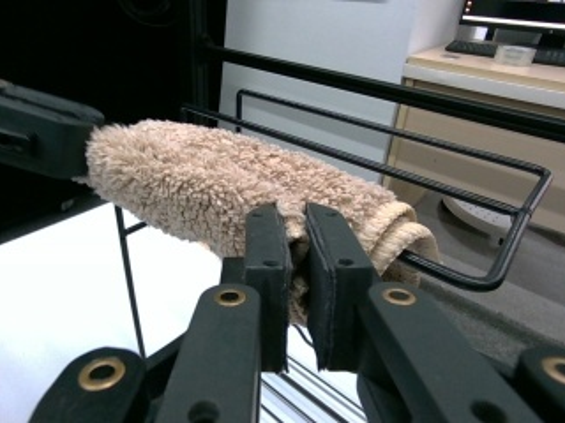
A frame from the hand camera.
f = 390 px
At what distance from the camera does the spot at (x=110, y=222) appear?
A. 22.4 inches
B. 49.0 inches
A
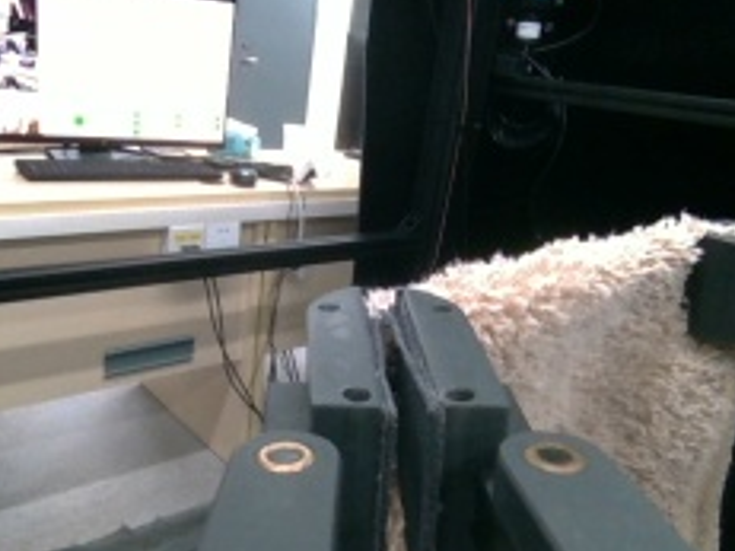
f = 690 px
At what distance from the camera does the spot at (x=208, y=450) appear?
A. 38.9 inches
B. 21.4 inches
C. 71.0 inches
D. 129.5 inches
C
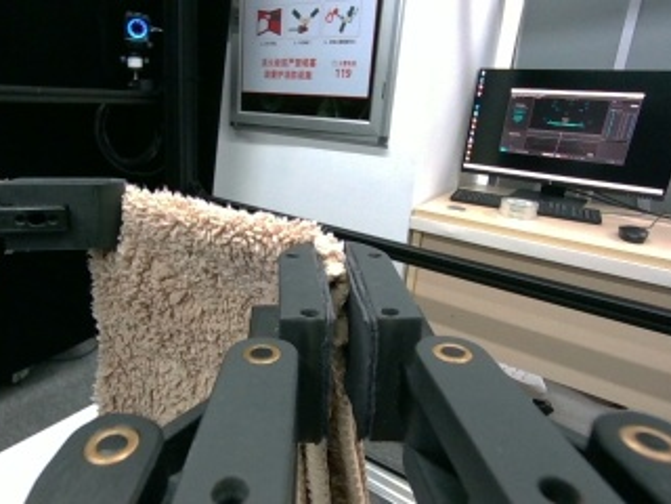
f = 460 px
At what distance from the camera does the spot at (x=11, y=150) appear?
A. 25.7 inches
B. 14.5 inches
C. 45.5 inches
C
